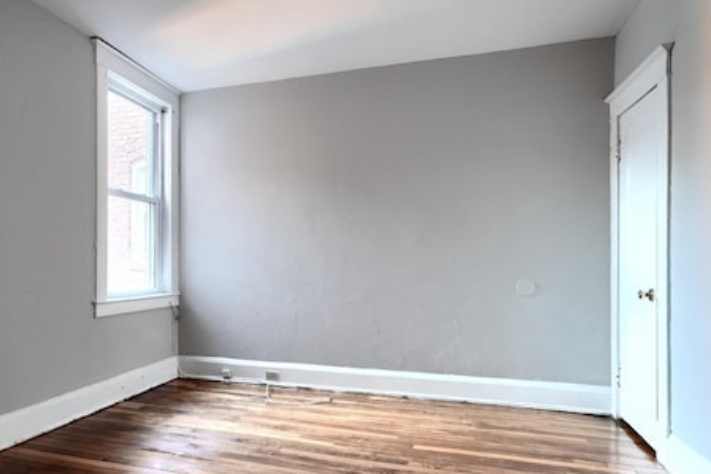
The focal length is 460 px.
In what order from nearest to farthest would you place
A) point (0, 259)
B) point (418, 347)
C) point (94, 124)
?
point (0, 259), point (94, 124), point (418, 347)

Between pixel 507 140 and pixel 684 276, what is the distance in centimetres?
159

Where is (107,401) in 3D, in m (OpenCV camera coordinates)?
(-1.84, 1.22, 3.16)

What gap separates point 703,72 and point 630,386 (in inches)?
74.9

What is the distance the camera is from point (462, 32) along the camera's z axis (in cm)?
334

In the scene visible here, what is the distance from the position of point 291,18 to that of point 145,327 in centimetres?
264

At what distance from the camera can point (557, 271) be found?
11.6ft

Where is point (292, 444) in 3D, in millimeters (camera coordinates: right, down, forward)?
(-378, 1230, 2644)

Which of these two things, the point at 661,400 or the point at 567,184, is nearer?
the point at 661,400

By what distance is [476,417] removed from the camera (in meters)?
3.26

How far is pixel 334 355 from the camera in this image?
385 cm

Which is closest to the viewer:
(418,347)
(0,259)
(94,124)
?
(0,259)

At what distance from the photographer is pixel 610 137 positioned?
347cm

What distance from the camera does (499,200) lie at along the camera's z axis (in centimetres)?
365

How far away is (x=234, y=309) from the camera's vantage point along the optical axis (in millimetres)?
4034

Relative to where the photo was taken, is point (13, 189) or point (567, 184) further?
point (567, 184)

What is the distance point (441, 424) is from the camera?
3109mm

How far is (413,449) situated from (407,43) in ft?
9.04

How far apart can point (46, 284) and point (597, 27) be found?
13.2 ft

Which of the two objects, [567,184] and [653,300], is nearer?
[653,300]

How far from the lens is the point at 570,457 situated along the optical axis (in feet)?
8.71

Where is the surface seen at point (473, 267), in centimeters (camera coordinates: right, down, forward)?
(89, 24, 366)

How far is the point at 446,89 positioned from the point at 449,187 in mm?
772
